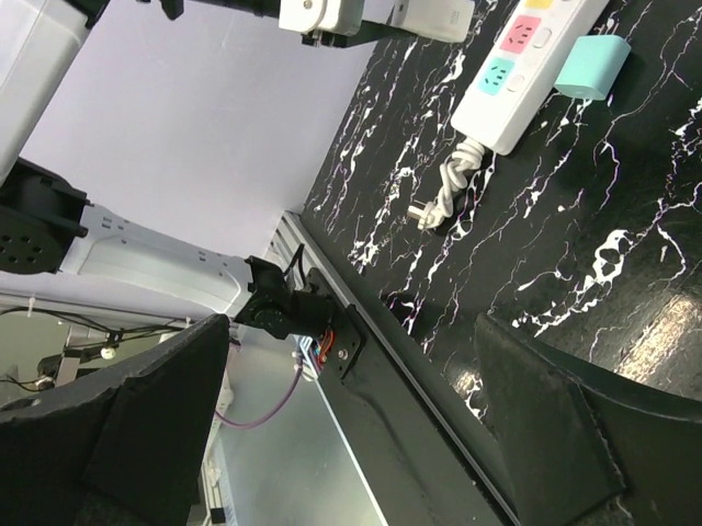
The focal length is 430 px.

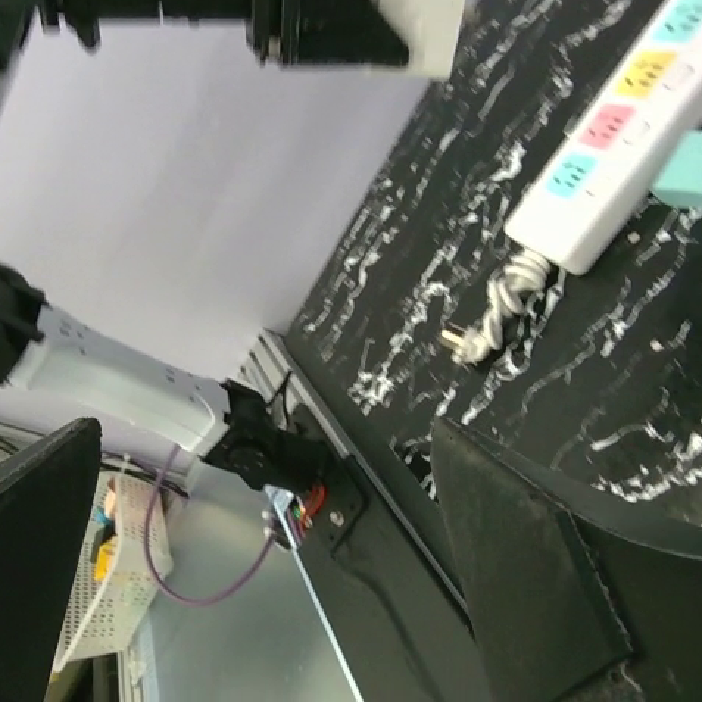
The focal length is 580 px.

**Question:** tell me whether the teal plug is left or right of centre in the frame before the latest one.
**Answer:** right

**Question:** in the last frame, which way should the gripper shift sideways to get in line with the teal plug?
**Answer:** right

